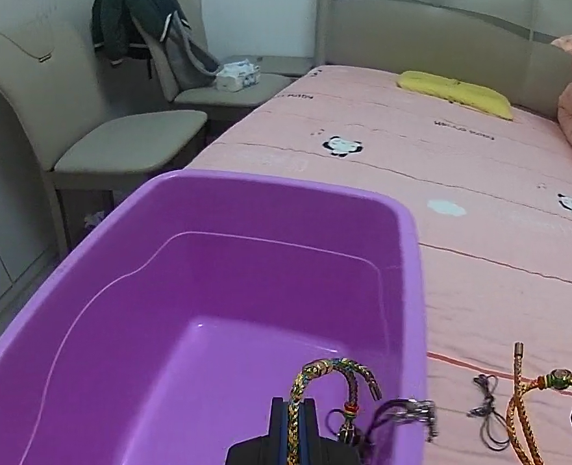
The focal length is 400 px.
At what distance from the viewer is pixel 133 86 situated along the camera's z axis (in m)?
1.586

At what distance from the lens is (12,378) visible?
197 millimetres

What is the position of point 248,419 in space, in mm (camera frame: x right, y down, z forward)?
(-37, 180, 355)

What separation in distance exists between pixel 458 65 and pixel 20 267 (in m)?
1.887

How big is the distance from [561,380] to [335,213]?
26.3 centimetres

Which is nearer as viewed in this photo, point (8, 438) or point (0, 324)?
point (8, 438)

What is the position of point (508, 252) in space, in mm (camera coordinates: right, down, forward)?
(382, 21, 612)

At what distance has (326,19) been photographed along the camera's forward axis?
1614mm

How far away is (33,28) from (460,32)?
1.574 metres

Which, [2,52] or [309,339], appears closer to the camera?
[309,339]

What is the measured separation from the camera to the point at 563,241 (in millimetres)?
658

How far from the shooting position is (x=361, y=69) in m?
1.659

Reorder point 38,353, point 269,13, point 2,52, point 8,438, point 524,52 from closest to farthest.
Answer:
1. point 8,438
2. point 38,353
3. point 2,52
4. point 524,52
5. point 269,13

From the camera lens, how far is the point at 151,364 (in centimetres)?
37.8

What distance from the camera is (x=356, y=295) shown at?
39.3cm

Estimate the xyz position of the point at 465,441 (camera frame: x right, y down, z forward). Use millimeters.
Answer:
(184, 203, 331)

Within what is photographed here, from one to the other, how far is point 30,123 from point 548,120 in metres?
1.925

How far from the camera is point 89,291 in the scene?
284 millimetres

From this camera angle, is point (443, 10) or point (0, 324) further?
point (443, 10)

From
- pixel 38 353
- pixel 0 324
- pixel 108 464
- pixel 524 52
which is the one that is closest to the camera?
pixel 38 353

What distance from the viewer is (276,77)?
1568 millimetres

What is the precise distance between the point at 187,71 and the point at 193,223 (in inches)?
47.15

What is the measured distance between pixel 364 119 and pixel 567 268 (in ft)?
2.270
